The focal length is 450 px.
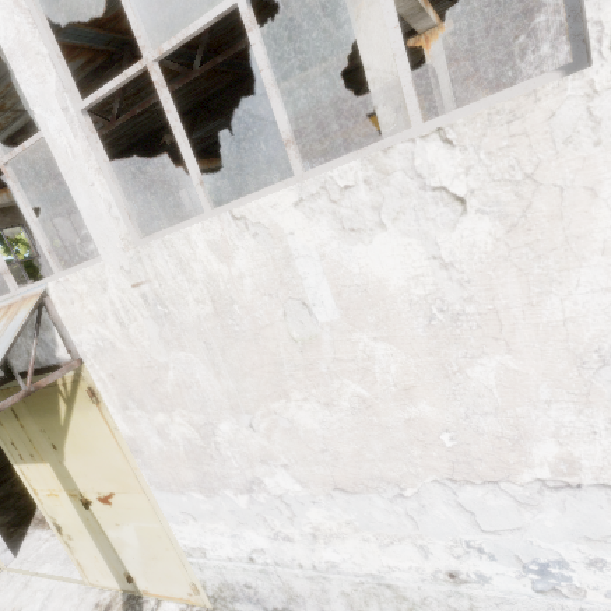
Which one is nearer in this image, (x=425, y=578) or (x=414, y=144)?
(x=414, y=144)

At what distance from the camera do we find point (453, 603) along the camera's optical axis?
431 centimetres

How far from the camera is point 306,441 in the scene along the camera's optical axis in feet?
14.0

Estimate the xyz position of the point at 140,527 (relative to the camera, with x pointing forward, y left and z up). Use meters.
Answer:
(5.92, 2.33, -3.14)

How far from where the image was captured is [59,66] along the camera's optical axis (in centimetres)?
403

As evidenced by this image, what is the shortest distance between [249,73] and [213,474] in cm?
1657

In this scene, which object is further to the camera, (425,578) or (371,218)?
(425,578)

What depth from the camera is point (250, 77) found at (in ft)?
60.2

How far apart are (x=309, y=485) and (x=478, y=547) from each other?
1633 millimetres

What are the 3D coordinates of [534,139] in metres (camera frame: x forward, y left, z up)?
(2.84, -1.34, 0.97)

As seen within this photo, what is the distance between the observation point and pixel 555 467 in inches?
137

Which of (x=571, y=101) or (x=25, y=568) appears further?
(x=25, y=568)

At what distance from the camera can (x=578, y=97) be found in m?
2.71

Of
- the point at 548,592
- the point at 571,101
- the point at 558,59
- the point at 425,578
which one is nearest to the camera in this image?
the point at 571,101

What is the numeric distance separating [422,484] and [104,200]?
3929mm

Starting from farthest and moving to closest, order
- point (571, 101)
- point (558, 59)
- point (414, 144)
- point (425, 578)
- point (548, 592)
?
point (558, 59), point (425, 578), point (548, 592), point (414, 144), point (571, 101)

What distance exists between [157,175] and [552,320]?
20.0m

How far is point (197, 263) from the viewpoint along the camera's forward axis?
4.03 metres

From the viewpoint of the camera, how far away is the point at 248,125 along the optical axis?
26660 millimetres

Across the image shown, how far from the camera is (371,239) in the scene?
339cm

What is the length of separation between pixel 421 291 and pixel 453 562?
2.70m

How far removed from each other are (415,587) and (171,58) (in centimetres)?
1430

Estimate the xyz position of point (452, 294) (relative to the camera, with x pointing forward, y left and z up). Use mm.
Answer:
(3316, -1043, 65)
